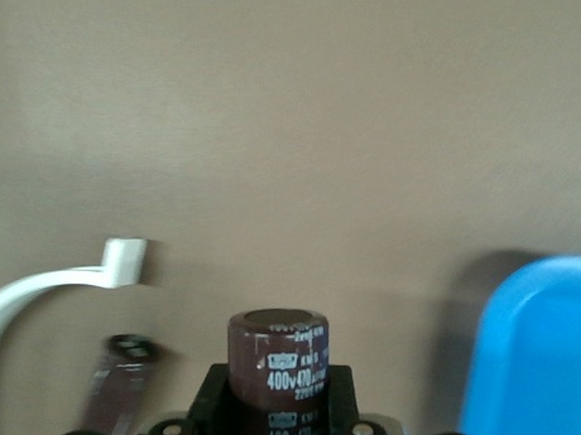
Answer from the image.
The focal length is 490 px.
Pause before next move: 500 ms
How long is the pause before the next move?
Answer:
The pause before the next move is 500 ms.
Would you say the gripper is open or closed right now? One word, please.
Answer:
Closed
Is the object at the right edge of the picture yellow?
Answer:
No, the object at the right edge is blue.
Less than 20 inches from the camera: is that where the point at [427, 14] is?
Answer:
Yes.
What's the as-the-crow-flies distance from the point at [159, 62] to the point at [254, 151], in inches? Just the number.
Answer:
2.7
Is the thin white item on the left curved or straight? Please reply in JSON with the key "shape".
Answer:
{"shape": "curved"}
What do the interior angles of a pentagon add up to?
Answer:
The interior angles of a pentagon add up to 540 degrees.
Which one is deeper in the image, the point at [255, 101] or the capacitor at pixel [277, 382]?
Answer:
point at [255, 101]
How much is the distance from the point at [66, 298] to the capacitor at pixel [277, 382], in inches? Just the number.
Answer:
7.4
